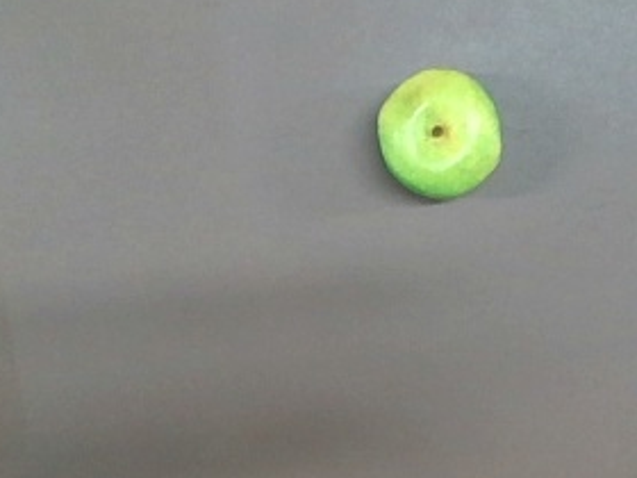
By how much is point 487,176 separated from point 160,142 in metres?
0.225

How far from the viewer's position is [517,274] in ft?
1.983

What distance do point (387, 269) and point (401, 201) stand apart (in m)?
0.048

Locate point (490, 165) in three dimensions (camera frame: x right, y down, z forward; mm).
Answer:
(105, -44, 542)

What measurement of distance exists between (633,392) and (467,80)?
249 mm

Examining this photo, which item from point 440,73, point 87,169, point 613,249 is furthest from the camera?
point 87,169

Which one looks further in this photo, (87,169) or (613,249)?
(87,169)

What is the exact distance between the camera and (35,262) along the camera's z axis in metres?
0.648

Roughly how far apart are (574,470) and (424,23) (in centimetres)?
32.8

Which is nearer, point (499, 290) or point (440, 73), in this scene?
point (440, 73)

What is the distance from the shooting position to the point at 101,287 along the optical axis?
644mm

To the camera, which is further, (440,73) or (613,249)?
(613,249)

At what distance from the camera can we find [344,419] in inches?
24.87

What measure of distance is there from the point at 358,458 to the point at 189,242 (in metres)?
0.197

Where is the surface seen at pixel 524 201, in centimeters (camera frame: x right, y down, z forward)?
(14.0, -2.5, 59.9)

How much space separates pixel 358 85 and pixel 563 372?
0.798ft

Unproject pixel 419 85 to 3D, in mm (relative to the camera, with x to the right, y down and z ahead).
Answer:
(62, -91, 543)

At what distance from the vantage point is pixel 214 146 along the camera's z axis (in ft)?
2.040

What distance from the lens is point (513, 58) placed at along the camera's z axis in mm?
590

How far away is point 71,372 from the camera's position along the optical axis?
654 millimetres

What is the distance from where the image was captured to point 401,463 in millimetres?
630

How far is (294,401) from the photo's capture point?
25.01 inches

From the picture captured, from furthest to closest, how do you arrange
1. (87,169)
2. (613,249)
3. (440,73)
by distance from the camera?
(87,169) > (613,249) > (440,73)
